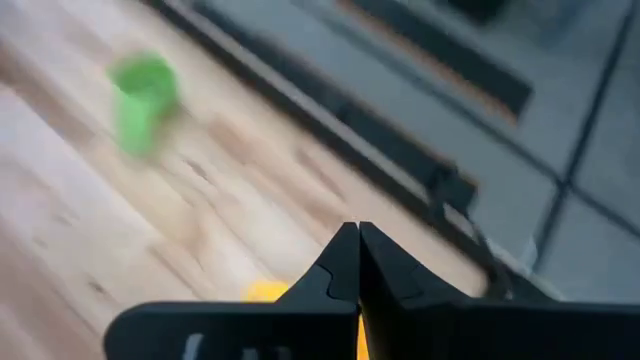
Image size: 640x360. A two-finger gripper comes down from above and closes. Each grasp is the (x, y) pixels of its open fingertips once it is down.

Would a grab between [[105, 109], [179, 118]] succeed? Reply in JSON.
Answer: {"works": true}

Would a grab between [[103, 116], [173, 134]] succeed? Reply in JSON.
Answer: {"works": true}

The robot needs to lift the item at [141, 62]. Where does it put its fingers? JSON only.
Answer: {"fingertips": [[109, 98], [174, 113]]}

